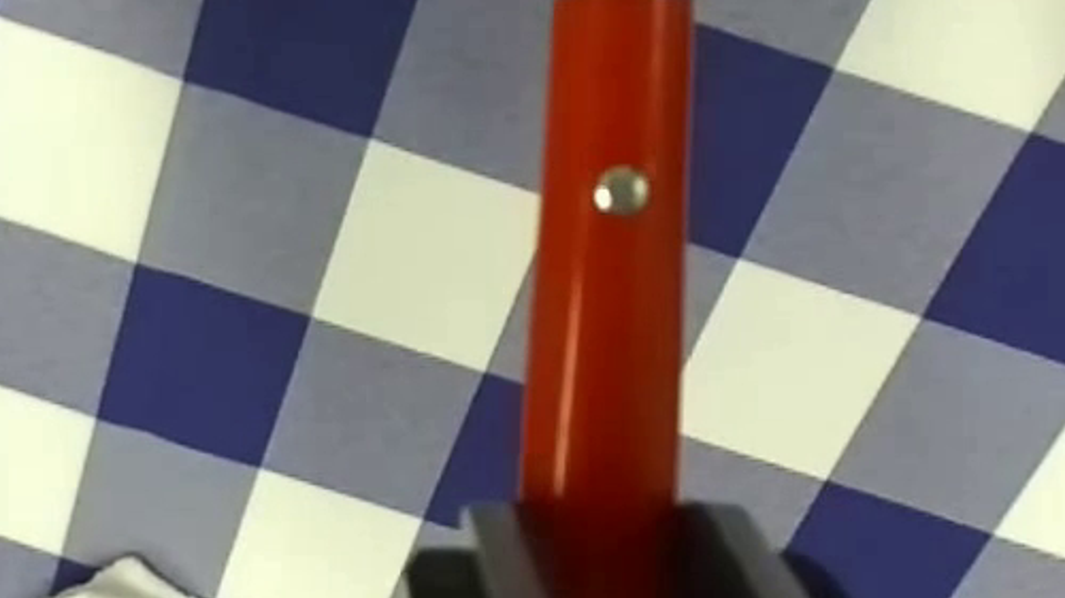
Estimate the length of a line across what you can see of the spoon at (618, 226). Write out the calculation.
Real span ≈ 1.5 cm
Endpoints: (539, 222), (687, 230)
Span in the image = sqrt((687 - 539)^2 + (230 - 222)^2) = 148 px
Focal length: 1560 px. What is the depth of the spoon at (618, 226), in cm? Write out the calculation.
Distance = focal length * real span / span in the image = 1560 * 1.5 / 148 = 15.8 cm
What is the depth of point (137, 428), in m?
0.37
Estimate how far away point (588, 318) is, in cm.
16.2
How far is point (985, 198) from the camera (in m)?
0.31
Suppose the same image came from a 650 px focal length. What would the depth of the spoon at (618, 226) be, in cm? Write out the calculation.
Distance = focal length * real span / span in the image = 650 * 1.5 / 148 = 6.6 cm
